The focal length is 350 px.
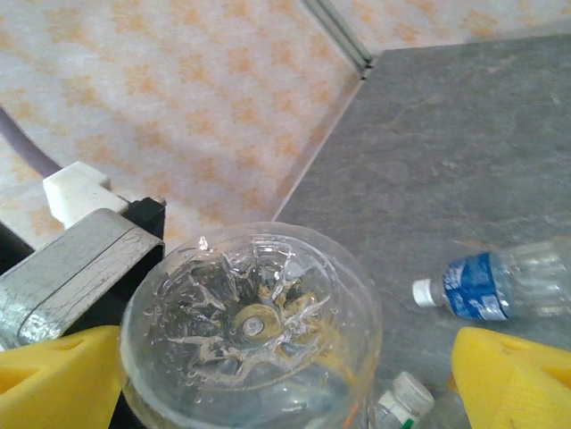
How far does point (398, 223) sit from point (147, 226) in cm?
44.6

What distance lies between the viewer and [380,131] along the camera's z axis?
24.62 inches

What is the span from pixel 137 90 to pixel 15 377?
61.9cm

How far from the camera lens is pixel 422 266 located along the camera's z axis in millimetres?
452

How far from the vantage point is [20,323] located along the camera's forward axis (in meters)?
0.083

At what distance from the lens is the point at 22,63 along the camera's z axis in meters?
0.514

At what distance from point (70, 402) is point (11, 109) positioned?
62.0 centimetres

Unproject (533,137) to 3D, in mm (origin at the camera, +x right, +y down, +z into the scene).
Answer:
(303, -92, 427)

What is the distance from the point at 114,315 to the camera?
4.10 inches

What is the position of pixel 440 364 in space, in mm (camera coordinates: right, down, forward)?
(168, 169, 385)

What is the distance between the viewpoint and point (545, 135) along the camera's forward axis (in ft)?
1.371

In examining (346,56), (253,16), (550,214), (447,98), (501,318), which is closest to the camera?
(501,318)

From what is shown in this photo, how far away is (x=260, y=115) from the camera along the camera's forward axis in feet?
2.395

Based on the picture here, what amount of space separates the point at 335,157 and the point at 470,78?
260 mm

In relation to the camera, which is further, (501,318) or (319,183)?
(319,183)

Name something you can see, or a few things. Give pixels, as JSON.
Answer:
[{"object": "lifted bottle", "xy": [250, 322]}]

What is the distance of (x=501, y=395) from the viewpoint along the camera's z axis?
2.92 inches

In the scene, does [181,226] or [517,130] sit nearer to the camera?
[517,130]
